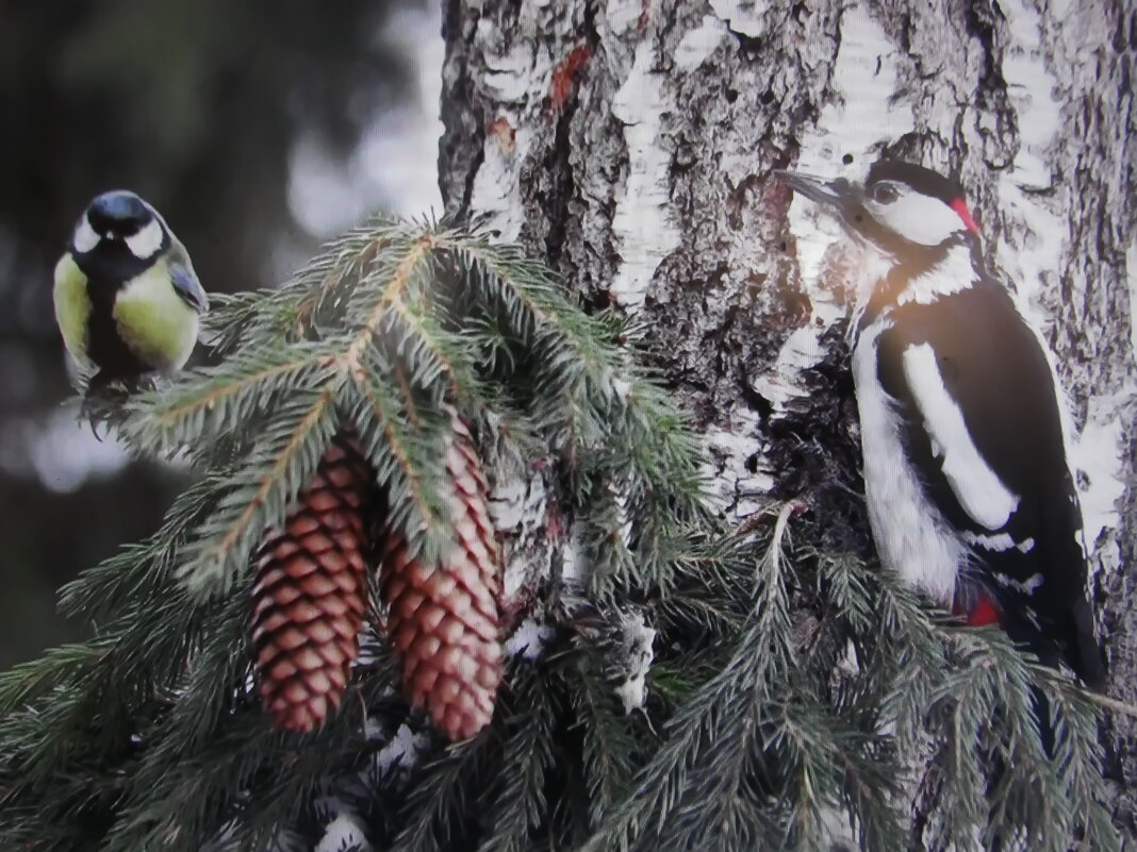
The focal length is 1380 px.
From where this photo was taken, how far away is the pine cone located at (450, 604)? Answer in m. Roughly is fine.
0.40 m.
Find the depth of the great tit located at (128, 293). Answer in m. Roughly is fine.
0.53 m.
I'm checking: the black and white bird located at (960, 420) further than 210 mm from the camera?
Yes.
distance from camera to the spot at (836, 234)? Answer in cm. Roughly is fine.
50 cm.
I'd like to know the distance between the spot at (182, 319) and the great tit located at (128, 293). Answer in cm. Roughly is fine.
3 cm.
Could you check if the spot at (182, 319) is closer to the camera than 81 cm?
Yes.
